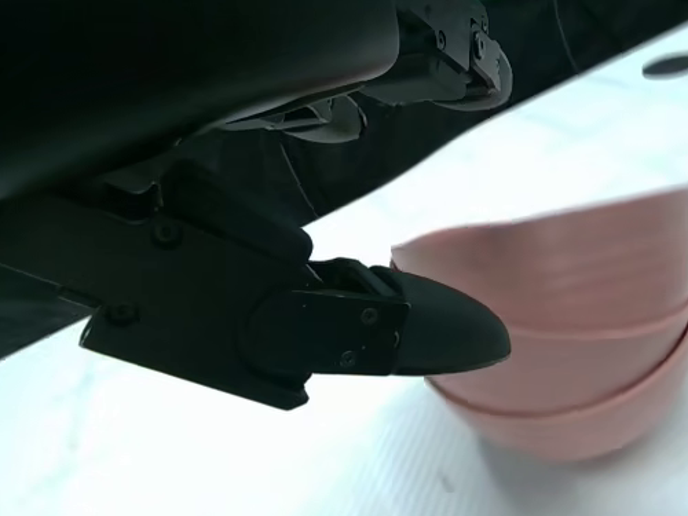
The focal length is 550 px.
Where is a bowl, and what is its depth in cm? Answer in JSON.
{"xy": [549, 374], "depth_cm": 18.3}
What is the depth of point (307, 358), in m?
0.100
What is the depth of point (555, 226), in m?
0.158
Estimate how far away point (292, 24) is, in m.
0.072
